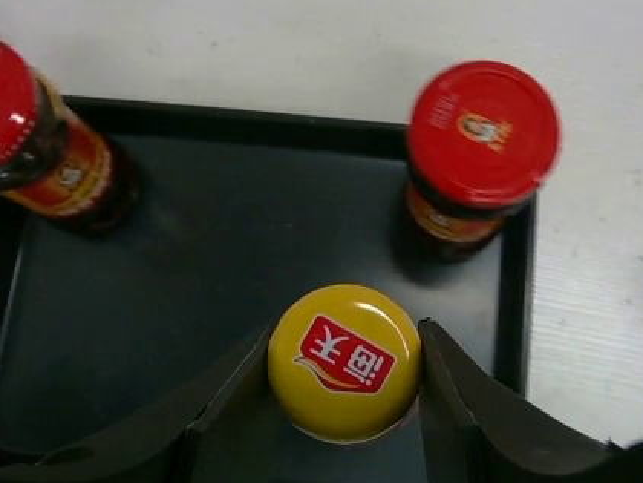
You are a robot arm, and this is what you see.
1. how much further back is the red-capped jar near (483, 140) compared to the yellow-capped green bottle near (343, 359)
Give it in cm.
13.4
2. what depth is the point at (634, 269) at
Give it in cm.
36.8
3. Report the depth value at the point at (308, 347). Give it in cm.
12.3
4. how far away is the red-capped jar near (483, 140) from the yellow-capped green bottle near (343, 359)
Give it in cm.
16.3
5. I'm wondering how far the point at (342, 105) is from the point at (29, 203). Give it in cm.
20.0
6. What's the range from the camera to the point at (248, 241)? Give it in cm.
39.5
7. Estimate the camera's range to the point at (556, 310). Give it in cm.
36.7
